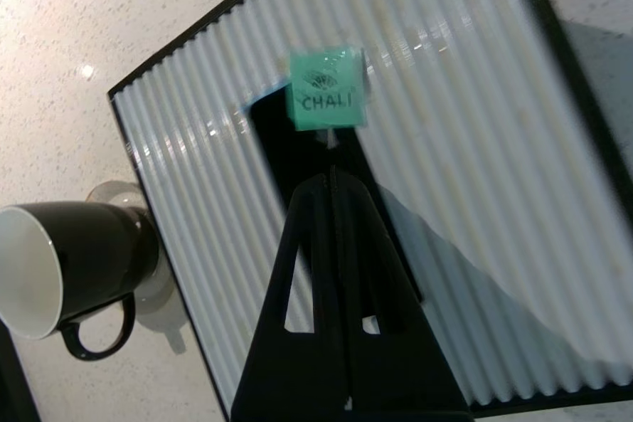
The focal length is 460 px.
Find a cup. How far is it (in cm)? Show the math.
Position in the image: (67, 250)
Edges: (37, 339), (88, 203)
Size in the image = √((88 - 37)² + (339 - 203)²) = 145 px
Physical size ≈ 9.7 cm
Depth = focal length · physical size / size in the image = 460 · 9.7 / 145 = 30.8 cm
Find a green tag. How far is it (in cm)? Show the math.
Position in the image: (326, 72)
Edges: (325, 51), (327, 128)
Size in the image = √((327 - 325)² + (128 - 51)²) = 77 px
Physical size ≈ 2.0 cm
Depth = focal length · physical size / size in the image = 460 · 2.0 / 77 = 11.9 cm
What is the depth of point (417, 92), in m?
0.11
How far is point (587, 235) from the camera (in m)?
0.09
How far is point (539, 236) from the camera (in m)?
0.10
